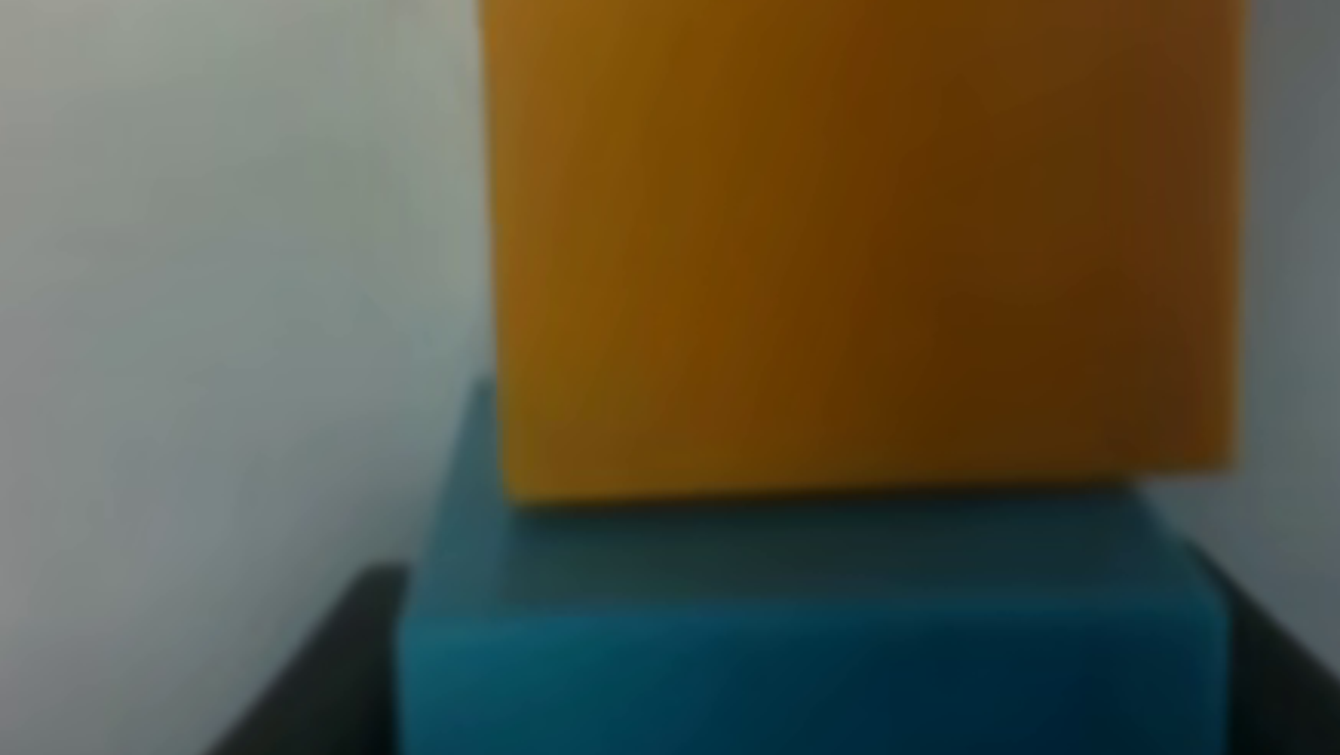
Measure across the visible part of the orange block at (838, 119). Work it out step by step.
True size: about 4.2 cm
Opposite edges: (492, 129), (1240, 108)
Size in pixels = sqrt((1240 - 492)^2 + (129 - 108)^2) = 748 px
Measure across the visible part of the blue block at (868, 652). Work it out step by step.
True size: about 4.3 cm
Opposite edges: (400, 652), (1225, 652)
Size in pixels = 1225 - 400 = 825 px
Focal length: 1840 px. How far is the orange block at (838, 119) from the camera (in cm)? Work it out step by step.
Depth = focal length * true size / size in pixels = 1840 * 4.2 / 748 = 10.3 cm
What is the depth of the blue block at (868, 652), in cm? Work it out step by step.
Depth = focal length * true size / size in pixels = 1840 * 4.3 / 825 = 9.6 cm
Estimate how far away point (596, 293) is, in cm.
10.1
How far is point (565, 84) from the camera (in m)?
0.10
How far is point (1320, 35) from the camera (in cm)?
12.9
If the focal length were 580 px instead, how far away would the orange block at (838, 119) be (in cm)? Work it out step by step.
Depth = focal length * true size / size in pixels = 580 * 4.2 / 748 = 3.3 cm
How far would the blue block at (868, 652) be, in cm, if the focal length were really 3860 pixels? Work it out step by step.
Depth = focal length * true size / size in pixels = 3860 * 4.3 / 825 = 20.1 cm
